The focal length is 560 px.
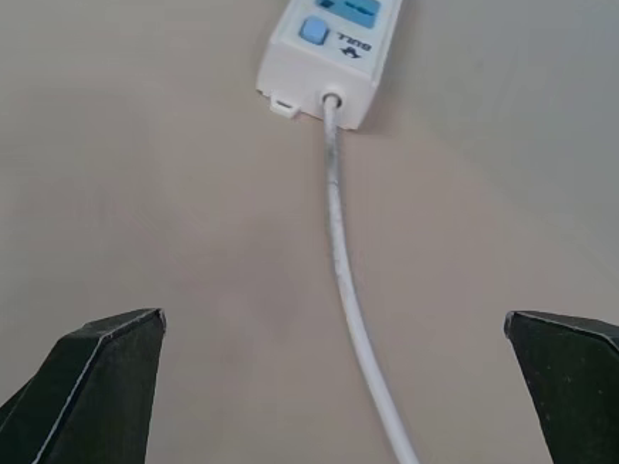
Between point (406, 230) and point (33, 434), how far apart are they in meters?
0.209

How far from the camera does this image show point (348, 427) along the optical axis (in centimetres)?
18.5

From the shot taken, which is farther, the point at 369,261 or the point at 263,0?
the point at 263,0

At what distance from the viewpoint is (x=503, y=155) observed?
1.049 feet

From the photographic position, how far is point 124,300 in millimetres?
187

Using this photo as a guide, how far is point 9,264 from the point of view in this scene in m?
0.181

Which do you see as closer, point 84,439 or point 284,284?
point 84,439

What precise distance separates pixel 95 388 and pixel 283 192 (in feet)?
0.586

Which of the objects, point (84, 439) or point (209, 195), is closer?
point (84, 439)

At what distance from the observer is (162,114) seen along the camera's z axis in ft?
0.814

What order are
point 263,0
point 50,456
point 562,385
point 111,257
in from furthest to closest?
point 263,0
point 111,257
point 562,385
point 50,456

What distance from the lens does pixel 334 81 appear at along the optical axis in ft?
0.879

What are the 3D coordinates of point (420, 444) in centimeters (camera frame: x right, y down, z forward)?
(3.8, 7.3, 18.8)

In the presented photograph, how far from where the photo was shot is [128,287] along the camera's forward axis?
0.190 m

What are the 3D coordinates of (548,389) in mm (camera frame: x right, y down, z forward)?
(38, 25, 89)

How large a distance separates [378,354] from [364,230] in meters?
0.060

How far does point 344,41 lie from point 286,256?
0.379 ft

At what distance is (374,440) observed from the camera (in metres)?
0.185

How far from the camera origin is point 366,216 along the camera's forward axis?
0.251 m

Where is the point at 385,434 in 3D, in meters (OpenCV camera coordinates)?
(0.026, 0.069, 0.187)

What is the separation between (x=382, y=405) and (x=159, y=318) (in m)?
0.117

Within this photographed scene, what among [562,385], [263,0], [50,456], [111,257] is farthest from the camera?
[263,0]
